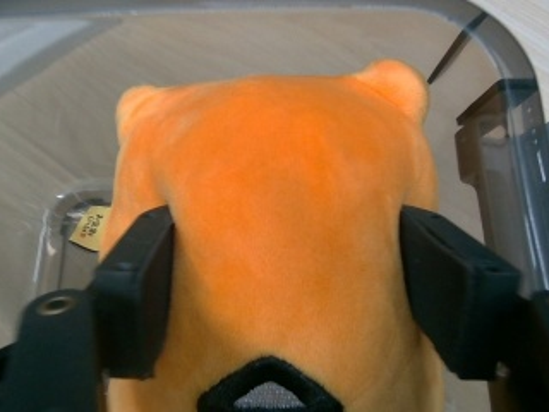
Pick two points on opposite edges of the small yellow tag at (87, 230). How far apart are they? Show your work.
Real size ≈ 2.6 cm
Opposite edges: (83, 246), (94, 206)
Size in the image = √((94 - 83)² + (246 - 206)²) = 41 px
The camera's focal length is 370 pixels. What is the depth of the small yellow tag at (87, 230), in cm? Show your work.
Distance from the camera = focal length · real size / size in the image = 370 · 2.6 / 41 = 23.5 cm
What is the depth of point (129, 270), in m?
0.067
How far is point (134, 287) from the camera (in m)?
0.066
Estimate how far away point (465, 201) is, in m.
0.224
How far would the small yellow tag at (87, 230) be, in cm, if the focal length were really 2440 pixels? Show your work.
Distance from the camera = focal length · real size / size in the image = 2440 · 2.6 / 41 = 154.7 cm
